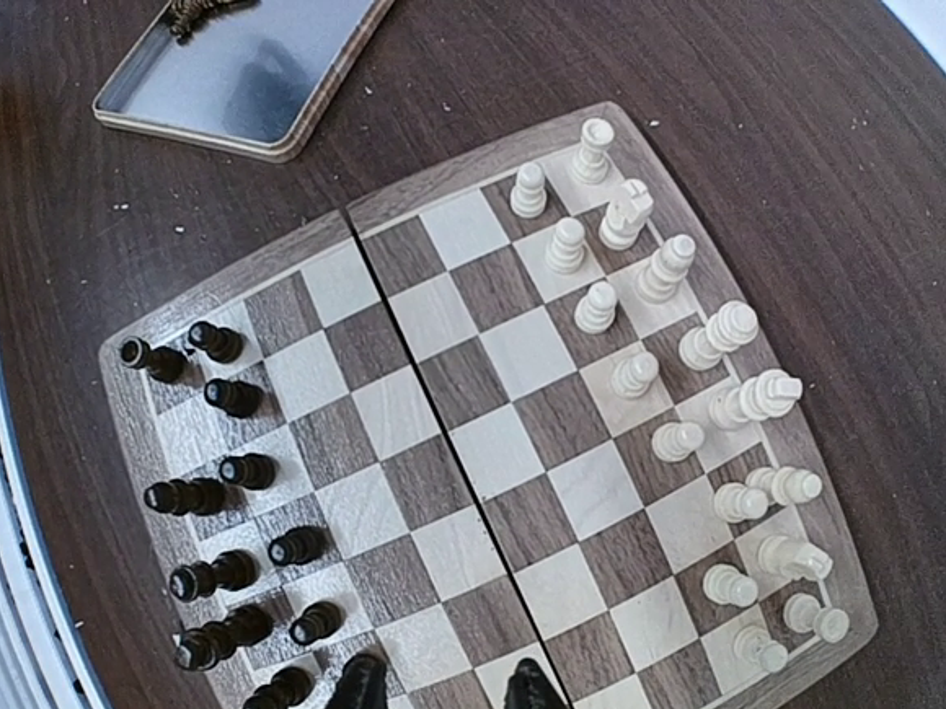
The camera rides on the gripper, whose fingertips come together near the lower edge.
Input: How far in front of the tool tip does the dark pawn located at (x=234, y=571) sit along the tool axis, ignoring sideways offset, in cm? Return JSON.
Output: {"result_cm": 9.4}
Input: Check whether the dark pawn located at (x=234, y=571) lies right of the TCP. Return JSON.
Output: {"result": false}
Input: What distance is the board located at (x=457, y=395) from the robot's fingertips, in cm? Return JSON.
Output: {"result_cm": 13.7}
